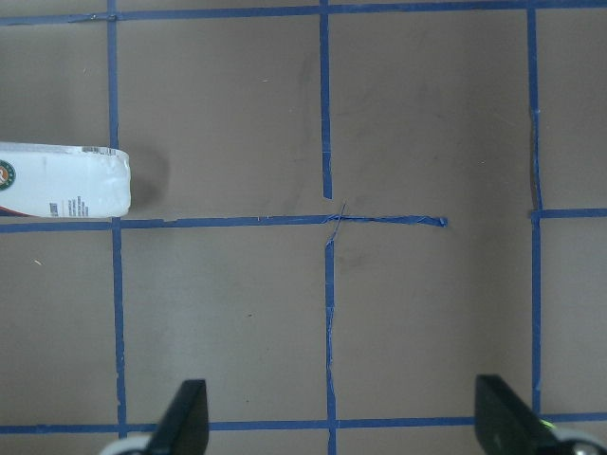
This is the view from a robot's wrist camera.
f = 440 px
Judging by eye, the spot at pixel x=470, y=131 is 498 mm from the camera.
The segment joining the spot at pixel x=568, y=80 and the spot at pixel x=400, y=260 has a length of 278 mm.
The spot at pixel x=568, y=80 has a depth from the camera of 496 mm.
The depth of the spot at pixel x=400, y=260 is 503 mm.
Judging by eye, the spot at pixel x=450, y=126 is 498 mm from the camera.
The picture puts the spot at pixel x=173, y=208 at a depth of 503 mm.
The spot at pixel x=240, y=426 lies at roughly 509 mm from the camera.
